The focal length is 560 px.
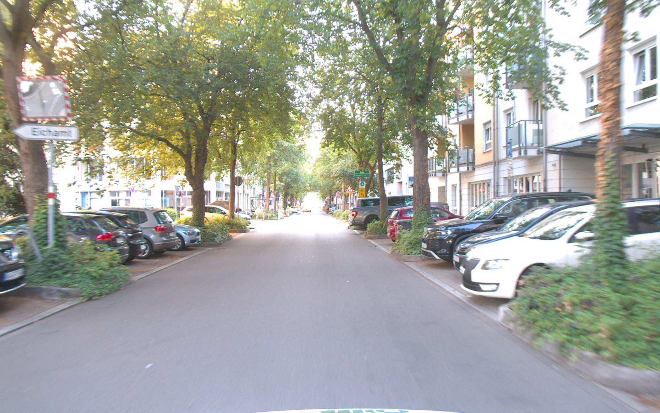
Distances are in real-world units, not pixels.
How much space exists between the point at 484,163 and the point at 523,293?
23.3 m

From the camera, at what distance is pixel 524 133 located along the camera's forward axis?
22.2 m

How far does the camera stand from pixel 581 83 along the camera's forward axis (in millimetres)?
19218

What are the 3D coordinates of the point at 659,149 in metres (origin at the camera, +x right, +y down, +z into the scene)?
(9.96, -1.57, 17.06)

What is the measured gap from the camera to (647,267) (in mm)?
6328

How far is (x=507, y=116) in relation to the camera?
27.0 m

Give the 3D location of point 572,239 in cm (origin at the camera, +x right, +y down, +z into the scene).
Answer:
(347, 51, 814)

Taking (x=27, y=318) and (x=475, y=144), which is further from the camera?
(x=475, y=144)

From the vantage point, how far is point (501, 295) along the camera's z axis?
27.7ft

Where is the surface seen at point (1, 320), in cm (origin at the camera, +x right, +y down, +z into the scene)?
(-479, 160, 796)

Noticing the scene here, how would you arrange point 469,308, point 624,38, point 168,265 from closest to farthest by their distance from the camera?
point 624,38 → point 469,308 → point 168,265

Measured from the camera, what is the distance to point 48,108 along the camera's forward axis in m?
9.59

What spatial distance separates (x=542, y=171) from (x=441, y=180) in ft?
56.7

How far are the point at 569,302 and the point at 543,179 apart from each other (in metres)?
17.8

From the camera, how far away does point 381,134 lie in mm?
25447

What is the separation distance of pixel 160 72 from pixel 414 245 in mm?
9775

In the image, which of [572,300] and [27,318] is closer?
[572,300]

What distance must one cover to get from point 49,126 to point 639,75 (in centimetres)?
1554

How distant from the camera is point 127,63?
578 inches

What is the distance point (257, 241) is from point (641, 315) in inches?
802

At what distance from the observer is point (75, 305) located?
925 cm

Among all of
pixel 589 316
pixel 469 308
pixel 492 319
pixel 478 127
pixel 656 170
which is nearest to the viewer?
pixel 589 316

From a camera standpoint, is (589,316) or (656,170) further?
(656,170)
